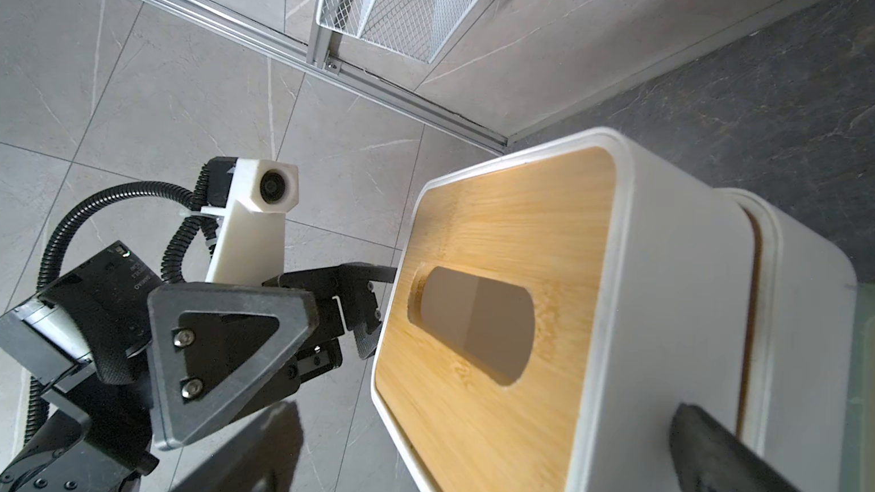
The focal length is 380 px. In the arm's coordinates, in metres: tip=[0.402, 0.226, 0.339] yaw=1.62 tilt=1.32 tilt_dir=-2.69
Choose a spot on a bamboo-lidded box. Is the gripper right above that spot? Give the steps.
Bamboo-lidded box: at (569, 303)
Spot straight below the gripper: (537, 427)
Gap right in the picture ≈ 0.018 m
Gap up in the picture ≈ 0.025 m
Picture right, in the arm's axes = (cos(yaw), sin(yaw)) = (cos(1.62), sin(1.62)) = (-0.049, 0.999)
Picture up, in the arm's axes = (-sin(yaw), cos(yaw)) = (-0.999, -0.049)
Move = gap right × picture right + gap up × picture up = 0.018 × (-0.049, 0.999) + 0.025 × (-0.999, -0.049) = (-0.026, 0.017) m
Target = tip + move = (0.402, 0.226) + (-0.026, 0.017) = (0.376, 0.243) m
Distance to move = √((-0.026)² + 0.017²) = 0.031 m
Lined up (within 0.02 m)? 0.031 ≥ 0.02, so no
